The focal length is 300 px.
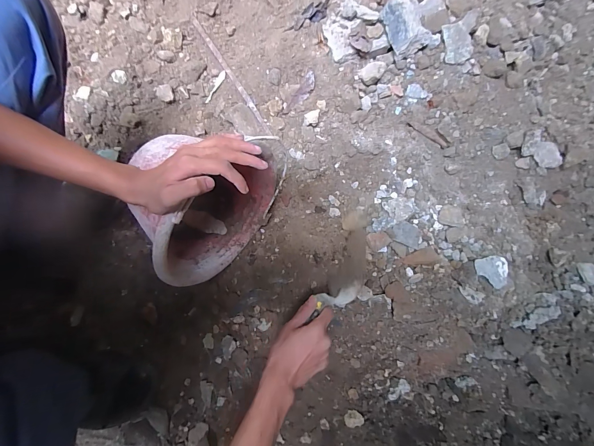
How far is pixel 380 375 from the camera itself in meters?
0.573

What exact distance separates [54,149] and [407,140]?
0.564m

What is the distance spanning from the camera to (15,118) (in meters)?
0.303

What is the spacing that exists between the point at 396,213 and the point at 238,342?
15.49 inches

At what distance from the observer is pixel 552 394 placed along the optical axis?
474mm

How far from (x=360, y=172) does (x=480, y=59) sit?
0.352 meters

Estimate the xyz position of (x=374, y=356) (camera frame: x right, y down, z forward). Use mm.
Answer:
(152, 261, 579)

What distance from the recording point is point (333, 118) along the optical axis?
613 millimetres

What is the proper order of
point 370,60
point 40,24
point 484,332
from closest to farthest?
point 40,24, point 484,332, point 370,60

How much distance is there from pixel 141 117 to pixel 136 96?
58 millimetres

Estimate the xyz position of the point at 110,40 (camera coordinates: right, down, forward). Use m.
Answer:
(-0.421, -0.412, 0.668)

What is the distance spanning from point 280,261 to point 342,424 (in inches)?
13.22

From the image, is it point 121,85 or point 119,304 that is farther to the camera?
point 121,85

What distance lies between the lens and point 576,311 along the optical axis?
543mm

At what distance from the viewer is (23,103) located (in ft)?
1.060

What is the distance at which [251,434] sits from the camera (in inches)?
13.61

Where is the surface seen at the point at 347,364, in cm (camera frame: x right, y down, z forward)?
(9.9, 27.8, 58.3)

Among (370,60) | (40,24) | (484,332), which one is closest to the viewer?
(40,24)

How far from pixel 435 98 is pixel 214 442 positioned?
78.2cm

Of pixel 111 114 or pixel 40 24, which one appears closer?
pixel 40 24

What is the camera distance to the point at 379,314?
1.857 ft

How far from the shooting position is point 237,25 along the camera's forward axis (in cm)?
68.4

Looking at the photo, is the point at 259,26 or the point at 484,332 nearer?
the point at 484,332
